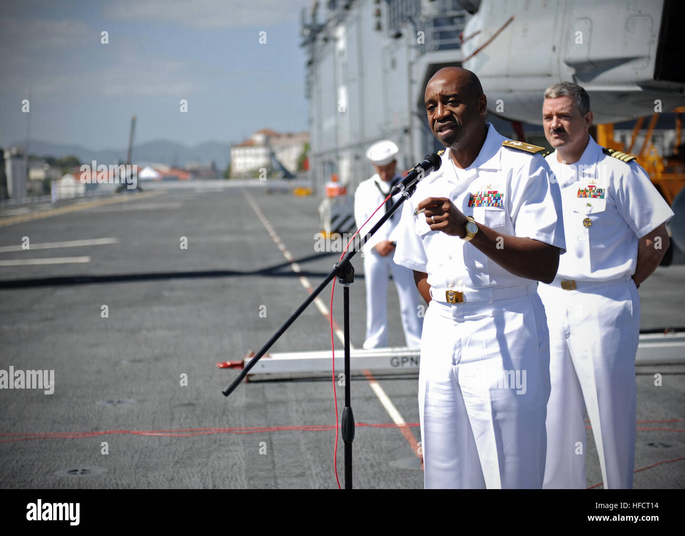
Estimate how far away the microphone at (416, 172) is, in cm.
273.4
